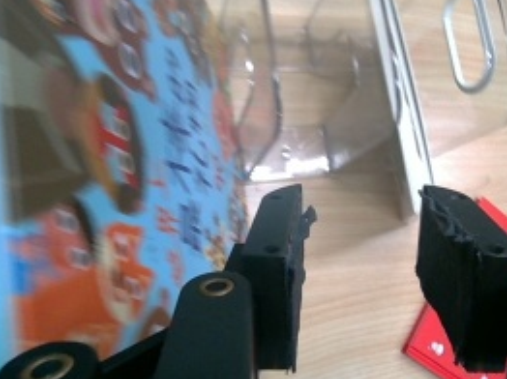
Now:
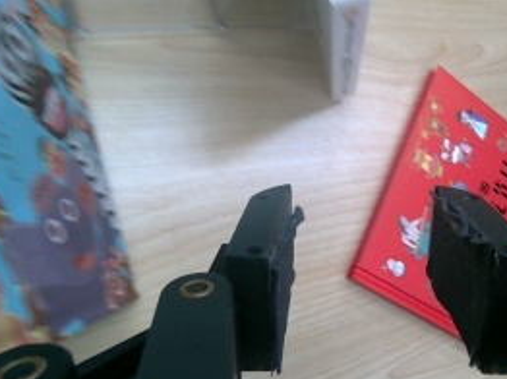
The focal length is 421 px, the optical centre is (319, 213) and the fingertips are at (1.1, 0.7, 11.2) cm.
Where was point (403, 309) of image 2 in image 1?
[440, 378]
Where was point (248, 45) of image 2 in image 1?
[348, 184]
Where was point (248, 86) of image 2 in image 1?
[345, 213]
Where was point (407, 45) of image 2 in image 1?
[460, 179]
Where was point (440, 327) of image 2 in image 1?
out of view
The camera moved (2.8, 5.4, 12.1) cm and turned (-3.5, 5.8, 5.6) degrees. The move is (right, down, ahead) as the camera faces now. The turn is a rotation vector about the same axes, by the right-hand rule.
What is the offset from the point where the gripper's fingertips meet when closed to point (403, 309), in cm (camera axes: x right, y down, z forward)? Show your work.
Same point in image 1: (440, 378)
Lens distortion: small, but there's too little parallax to triangulate reliably
Estimated depth ≈ 27.6 cm
Right of the camera = (x − centre x) × depth / focal length = (403 − 319) × 27.6 / 421 = 5.5 cm
Down from the camera = (y − centre y) × depth / focal length = (309 − 213) × 27.6 / 421 = 6.3 cm
Offset = (right, down, depth) − fingertips = (5.5, 6.3, 27.6) − (1.1, 0.7, 11.2) = (4.4, 5.6, 16.4) cm
If I closed now, would that point be between the fingertips? no
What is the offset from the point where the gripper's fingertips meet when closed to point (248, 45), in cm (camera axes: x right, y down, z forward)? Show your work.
Same point in image 1: (348, 184)
Lens distortion: small
Corrected for the turn = (348, 184) rotated by (3.5, -5.8, -5.6) degrees = (301, 157)
Disparity in y = 157 − 45 = 112 px
Pixels from centre = 157 − 213 = -56 px
Depth = (focal length × move down − pixels from centre × move ahead) / disparity = (421 × 5.4 − (-56) × 12.1) / 112 = (2273.4 − (-677.6)) / 112 = 2951 / 112 = 26.3 cm
Right of the camera = (x − centre x) × depth / focal length = (248 − 319) × 26.3 / 421 = -4.4 cm
Down from the camera = (y − centre y) × depth / focal length = (45 − 213) × 26.3 / 421 = -10.5 cm
Offset = (right, down, depth) − fingertips = (-4.4, -10.5, 26.3) − (1.1, 0.7, 11.2) = (-5.5, -11.2, 15.1) cm
If I closed now, would that point be between the fingertips? no
